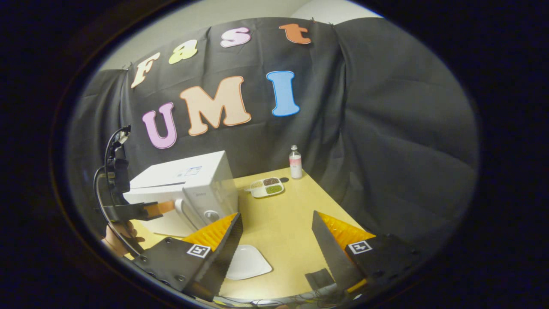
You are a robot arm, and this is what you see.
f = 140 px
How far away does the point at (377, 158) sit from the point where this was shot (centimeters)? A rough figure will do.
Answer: Approx. 59 cm.
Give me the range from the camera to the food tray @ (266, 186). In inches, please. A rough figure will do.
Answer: Approx. 26 in.
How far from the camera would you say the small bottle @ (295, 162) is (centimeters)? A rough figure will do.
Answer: Approx. 66 cm.
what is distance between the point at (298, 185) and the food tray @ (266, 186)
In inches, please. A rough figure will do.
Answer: Approx. 6 in.
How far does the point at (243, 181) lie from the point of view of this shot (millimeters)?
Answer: Approx. 758 mm.
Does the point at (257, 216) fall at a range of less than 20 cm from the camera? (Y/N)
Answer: N.
